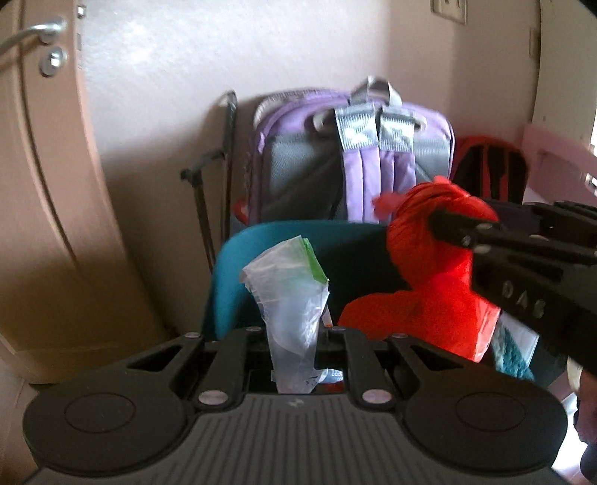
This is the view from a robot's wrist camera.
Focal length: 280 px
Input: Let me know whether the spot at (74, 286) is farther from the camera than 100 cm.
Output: no
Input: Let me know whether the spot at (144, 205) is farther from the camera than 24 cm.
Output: yes
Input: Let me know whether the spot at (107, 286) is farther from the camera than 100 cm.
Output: no
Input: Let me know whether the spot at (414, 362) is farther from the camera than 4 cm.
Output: yes
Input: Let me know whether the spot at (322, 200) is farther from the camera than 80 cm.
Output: no
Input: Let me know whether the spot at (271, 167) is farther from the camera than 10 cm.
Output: yes
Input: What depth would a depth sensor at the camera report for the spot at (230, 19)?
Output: 35.4 cm
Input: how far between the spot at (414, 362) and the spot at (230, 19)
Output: 53.7 cm
